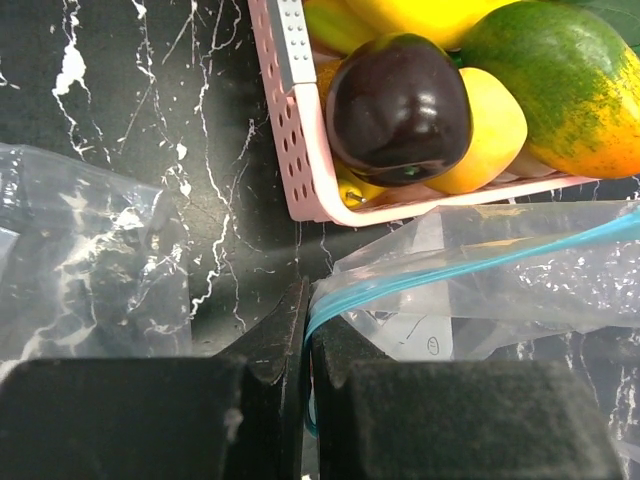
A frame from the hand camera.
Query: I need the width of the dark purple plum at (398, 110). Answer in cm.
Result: 5.8 cm
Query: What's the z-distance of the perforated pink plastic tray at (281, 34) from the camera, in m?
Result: 0.167 m
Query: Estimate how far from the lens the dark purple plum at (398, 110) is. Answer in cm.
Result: 14.8 cm
